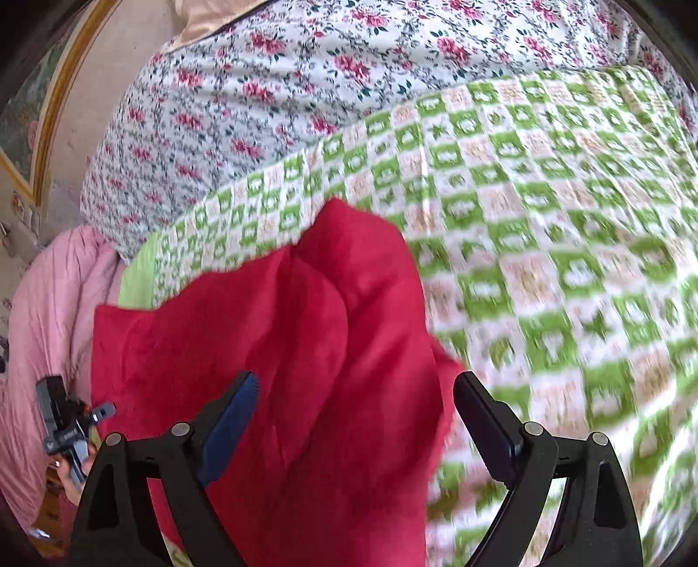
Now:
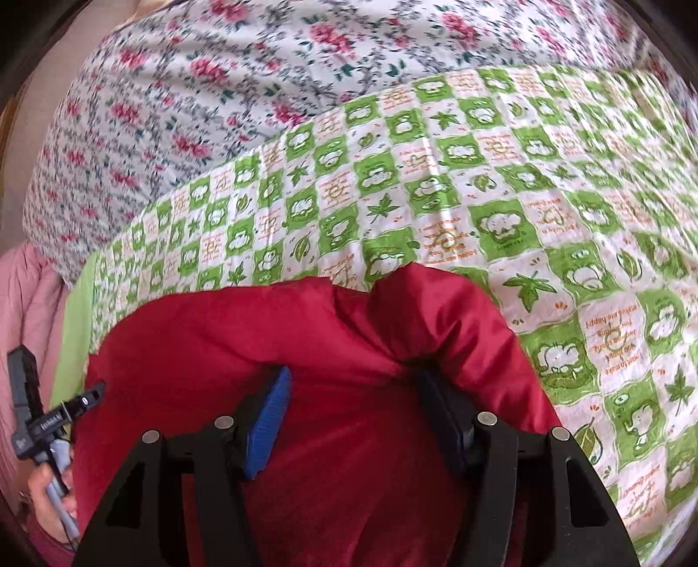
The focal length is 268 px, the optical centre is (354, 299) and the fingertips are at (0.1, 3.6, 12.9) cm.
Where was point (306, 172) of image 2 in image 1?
[337, 171]
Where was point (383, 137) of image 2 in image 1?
[392, 146]
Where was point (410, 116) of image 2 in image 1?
[412, 129]
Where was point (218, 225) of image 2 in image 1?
[272, 209]
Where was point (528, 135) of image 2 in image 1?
[502, 140]
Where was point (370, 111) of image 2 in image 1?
[384, 125]
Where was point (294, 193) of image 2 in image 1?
[330, 187]
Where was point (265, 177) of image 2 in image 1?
[308, 174]
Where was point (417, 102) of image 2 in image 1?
[418, 118]
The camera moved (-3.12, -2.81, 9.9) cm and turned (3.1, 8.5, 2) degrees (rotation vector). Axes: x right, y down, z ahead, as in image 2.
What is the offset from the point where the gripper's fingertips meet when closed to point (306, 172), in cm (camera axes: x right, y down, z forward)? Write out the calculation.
Same point in image 1: (337, 171)
Lens distortion: too large to triangulate
Estimated depth: about 25.2 cm
Right of the camera: about -5.0 cm
Down from the camera: about -13.2 cm
Offset = (right, down, depth) - fingertips = (-5.0, -13.2, 25.2) - (0.1, 3.6, 12.9) = (-5.1, -16.8, 12.3) cm
Would the fingertips close on that exact spot? no
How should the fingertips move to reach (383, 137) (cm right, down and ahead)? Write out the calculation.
Same point in image 1: (392, 146)
Lens distortion: large, but it mostly cancels out here
With the camera's turn undone = (392, 146) rotated by (-3.1, -8.5, -2) degrees = (347, 165)
Shift in x = 347 - 383 = -36 px
Pixels from centre = 347 - 354 = -7 px
Depth = (focal length * move right - pixels from centre * move ahead) / shift = (268 * (-3.12) - (-7) * 9.9) / (-36) = (-836.16 - (-69.3)) / (-36) = -766.86 / (-36) = 21.3 cm
Right of the camera: about 2.7 cm
Down from the camera: about -14.8 cm
Offset = (right, down, depth) - fingertips = (2.7, -14.8, 21.3) - (0.1, 3.6, 12.9) = (2.6, -18.4, 8.4) cm
Would the fingertips close on that exact spot? no
